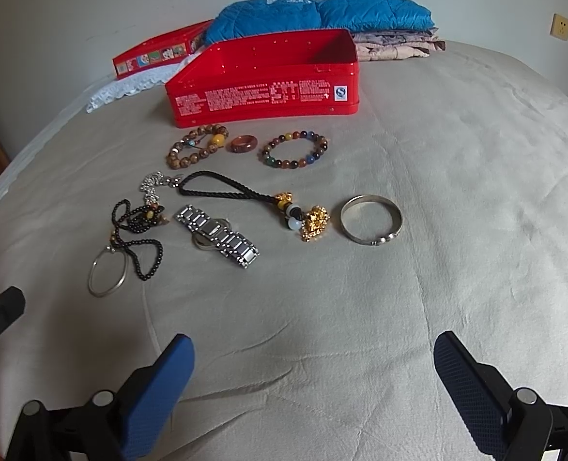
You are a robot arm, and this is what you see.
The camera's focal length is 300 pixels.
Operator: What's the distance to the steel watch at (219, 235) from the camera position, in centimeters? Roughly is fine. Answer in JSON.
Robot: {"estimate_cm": 22}
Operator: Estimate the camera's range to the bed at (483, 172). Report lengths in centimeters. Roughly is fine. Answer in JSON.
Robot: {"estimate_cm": 25}
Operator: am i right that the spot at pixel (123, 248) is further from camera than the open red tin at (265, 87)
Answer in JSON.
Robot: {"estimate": false}
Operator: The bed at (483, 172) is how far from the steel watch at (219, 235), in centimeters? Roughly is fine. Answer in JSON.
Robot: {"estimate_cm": 26}
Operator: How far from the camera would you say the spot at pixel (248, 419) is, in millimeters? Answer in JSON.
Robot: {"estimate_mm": 141}
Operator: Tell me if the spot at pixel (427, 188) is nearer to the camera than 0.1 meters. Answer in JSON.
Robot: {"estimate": false}
